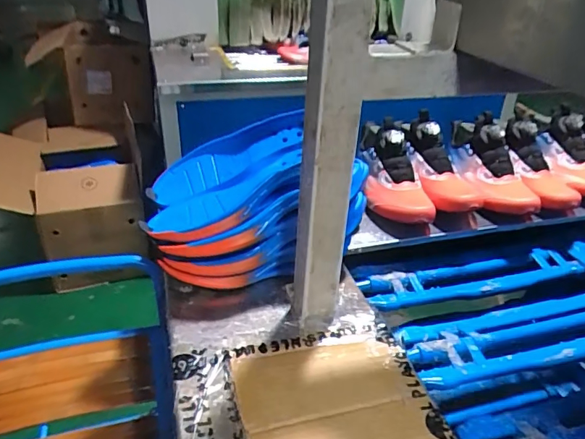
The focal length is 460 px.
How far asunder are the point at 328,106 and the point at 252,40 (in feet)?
5.94

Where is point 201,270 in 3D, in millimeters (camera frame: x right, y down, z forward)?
(-108, 61, 548)

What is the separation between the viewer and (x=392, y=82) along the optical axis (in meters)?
0.39

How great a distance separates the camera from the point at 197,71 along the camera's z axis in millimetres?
1738

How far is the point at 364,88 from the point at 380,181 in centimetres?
38.6

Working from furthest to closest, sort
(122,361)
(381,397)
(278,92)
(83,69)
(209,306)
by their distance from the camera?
(83,69) → (278,92) → (122,361) → (209,306) → (381,397)

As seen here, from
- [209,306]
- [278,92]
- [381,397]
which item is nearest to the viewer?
[381,397]

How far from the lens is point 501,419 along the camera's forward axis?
477 millimetres

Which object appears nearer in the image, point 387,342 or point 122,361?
point 387,342

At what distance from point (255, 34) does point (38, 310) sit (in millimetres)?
1466

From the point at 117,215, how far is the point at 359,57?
4.632 ft

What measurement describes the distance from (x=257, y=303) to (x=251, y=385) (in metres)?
0.13

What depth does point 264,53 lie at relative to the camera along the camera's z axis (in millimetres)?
2099

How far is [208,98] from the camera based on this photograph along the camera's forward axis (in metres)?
1.52

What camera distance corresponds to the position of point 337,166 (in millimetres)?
428

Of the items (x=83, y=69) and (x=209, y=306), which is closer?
(x=209, y=306)

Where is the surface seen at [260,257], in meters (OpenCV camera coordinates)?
(-0.039, 0.045, 0.551)

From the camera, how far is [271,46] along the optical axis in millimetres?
2094

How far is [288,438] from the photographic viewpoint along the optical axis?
0.40 meters

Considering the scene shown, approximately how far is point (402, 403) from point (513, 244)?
1.380ft

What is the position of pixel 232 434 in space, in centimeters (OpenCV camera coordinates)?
(-5.4, 19.2, 41.0)

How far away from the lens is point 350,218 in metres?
0.59

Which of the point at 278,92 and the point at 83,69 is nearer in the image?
the point at 278,92
